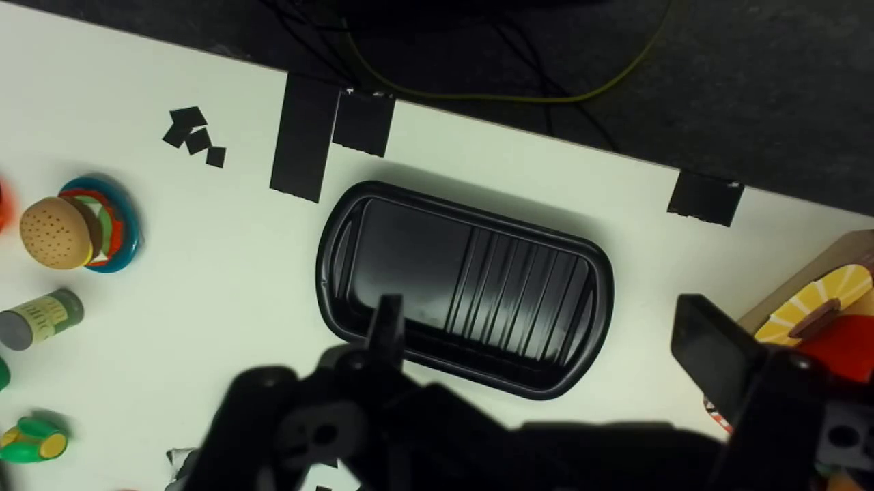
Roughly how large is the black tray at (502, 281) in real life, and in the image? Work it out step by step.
Physical span ≈ 25.6 cm
Opposite edges: (318, 251), (606, 332)
Apparent span = √((606 - 318)² + (332 - 251)²) = 299 px
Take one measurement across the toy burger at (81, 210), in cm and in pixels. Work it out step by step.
Physical span ≈ 9.3 cm
Opposite edges: (77, 267), (84, 176)
Apparent span = √((84 - 77)² + (267 - 176)²) = 91 px
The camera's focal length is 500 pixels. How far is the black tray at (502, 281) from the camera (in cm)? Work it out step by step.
Depth = focal length · physical span / apparent span = 500 · 25.6 / 299 = 42.8 cm
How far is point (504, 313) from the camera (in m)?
0.455
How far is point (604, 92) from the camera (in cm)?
110.0
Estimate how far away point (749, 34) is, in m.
1.024
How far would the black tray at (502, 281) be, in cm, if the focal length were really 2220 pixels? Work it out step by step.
Depth = focal length · physical span / apparent span = 2220 · 25.6 / 299 = 190.1 cm
